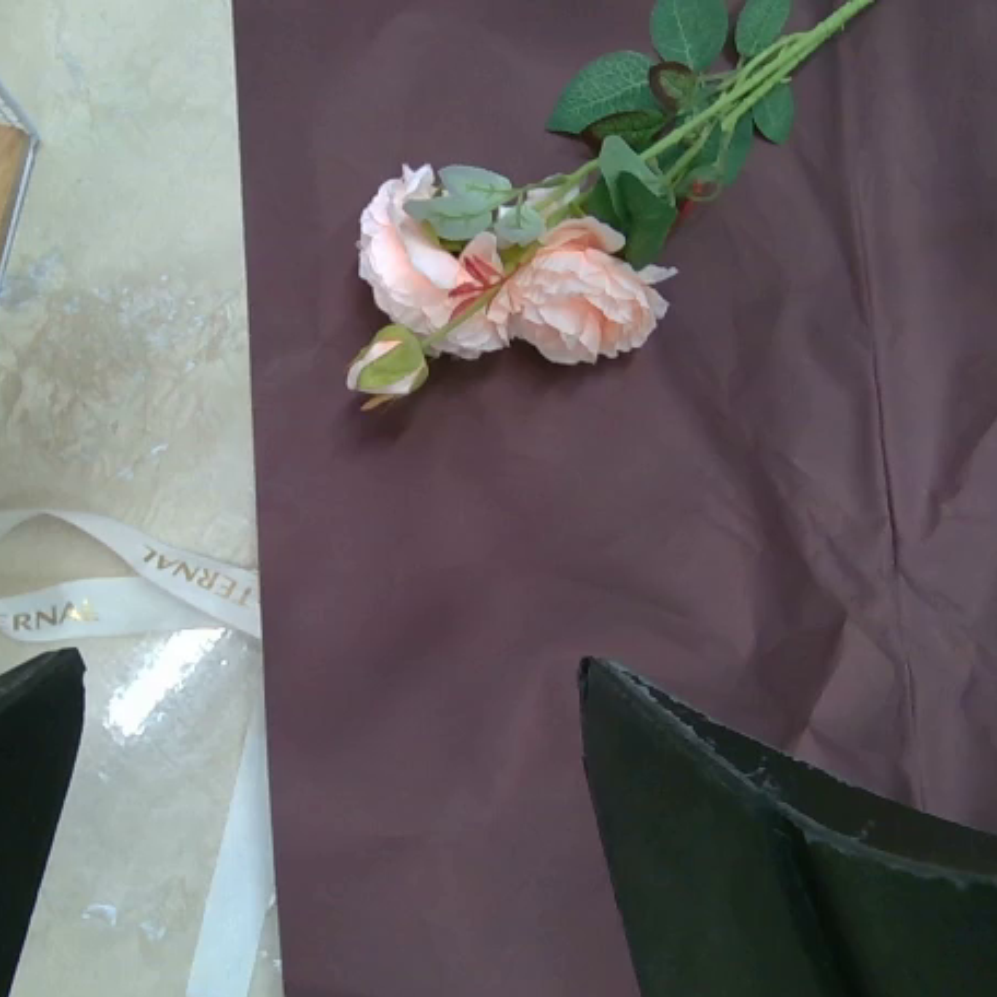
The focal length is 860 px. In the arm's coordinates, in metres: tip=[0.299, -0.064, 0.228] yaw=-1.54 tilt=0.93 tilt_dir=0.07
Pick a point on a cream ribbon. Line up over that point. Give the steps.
Cream ribbon: at (178, 591)
Spot straight below the gripper: (368, 632)
Error right in the image ~ -0.079 m
Error up in the image ~ 0.016 m
Image right, in the arm's axes = (cos(yaw), sin(yaw)) = (cos(-1.54), sin(-1.54)) = (0.031, -1.000)
Image up, in the arm's axes = (-sin(yaw), cos(yaw)) = (1.000, 0.031)
Move = error right * image right + error up * image up = -0.079 * (0.031, -1.000) + 0.016 * (1.000, 0.031) = (0.014, 0.079) m
Target = tip + move = (0.299, -0.064) + (0.014, 0.079) = (0.313, 0.015) m
Distance to move = sqrt(0.014**2 + 0.079**2) = 0.080 m
Lined up before moving (within 0.02 m)? 0.080 >= 0.02, so no
